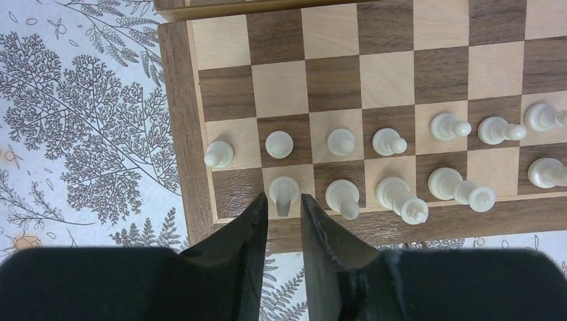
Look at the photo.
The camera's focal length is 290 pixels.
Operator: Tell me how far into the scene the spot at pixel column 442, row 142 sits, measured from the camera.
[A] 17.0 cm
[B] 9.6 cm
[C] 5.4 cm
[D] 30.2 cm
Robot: [A] 17.0 cm
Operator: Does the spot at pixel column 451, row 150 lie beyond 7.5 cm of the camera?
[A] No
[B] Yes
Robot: [B] Yes
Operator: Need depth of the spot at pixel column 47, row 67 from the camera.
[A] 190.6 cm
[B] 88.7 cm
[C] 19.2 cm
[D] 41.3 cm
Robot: [C] 19.2 cm
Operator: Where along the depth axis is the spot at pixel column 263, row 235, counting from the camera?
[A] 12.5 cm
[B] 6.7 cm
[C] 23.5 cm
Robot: [A] 12.5 cm
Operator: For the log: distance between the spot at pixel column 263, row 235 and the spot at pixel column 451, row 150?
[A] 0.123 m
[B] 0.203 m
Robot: [A] 0.123 m
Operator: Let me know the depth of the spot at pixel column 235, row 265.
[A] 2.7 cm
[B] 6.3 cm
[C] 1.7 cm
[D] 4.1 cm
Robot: [B] 6.3 cm
